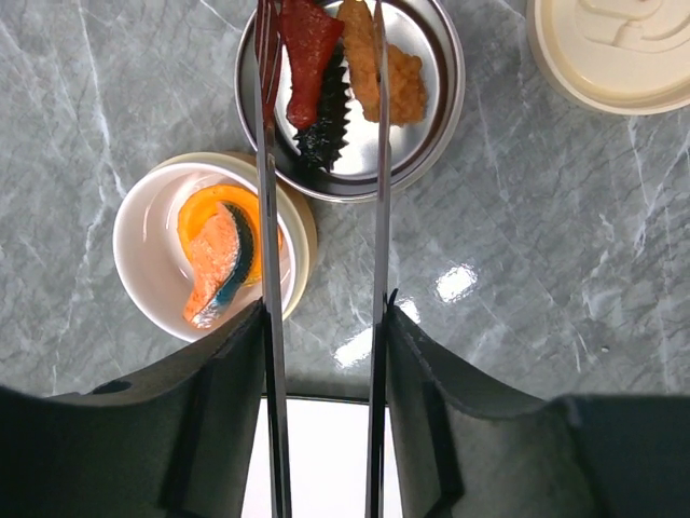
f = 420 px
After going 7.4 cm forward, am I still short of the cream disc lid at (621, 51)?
Yes
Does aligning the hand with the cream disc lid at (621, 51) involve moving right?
Yes
